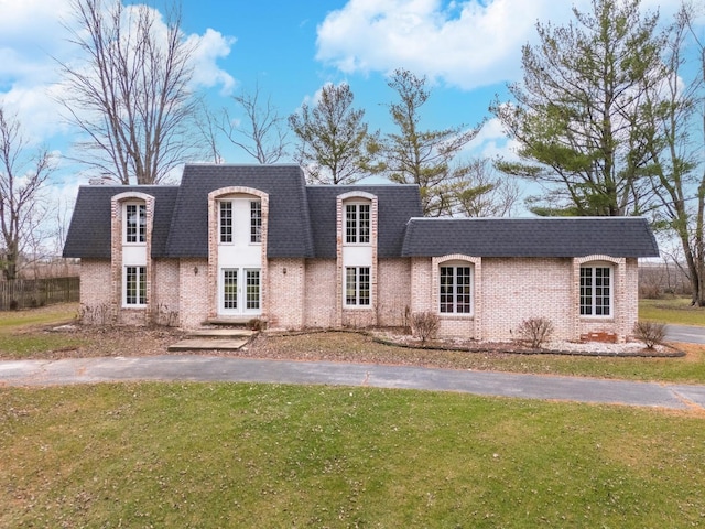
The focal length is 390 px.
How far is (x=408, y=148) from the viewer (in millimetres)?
27250

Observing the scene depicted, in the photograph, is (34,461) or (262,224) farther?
(262,224)

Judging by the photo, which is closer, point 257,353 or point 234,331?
point 257,353

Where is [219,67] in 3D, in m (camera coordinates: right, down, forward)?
(-7.32, -10.84, 21.72)

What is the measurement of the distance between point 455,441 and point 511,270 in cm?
946

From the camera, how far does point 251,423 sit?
23.4ft

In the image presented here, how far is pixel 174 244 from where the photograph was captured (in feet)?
53.5

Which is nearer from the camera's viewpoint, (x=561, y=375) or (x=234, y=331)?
(x=561, y=375)

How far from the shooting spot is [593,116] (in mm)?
23406

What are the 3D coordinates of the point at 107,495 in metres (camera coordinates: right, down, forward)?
(-3.52, 3.31, 5.65)

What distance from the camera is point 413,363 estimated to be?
1112cm

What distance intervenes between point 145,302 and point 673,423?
1809 cm

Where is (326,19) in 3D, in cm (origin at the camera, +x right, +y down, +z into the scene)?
(-111, -1053, 1692)

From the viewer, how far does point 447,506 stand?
541cm

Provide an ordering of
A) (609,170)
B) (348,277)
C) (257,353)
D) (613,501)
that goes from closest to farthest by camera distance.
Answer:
(613,501)
(257,353)
(348,277)
(609,170)

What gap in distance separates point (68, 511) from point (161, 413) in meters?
2.22

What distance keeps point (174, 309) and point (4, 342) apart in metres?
5.58

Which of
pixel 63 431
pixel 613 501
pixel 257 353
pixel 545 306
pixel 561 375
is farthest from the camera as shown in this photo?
pixel 545 306

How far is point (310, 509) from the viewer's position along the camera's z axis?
5.39 metres

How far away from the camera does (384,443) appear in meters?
6.59

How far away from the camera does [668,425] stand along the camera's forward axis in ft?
23.3

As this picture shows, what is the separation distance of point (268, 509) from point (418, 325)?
30.3 feet

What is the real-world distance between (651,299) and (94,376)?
121 ft
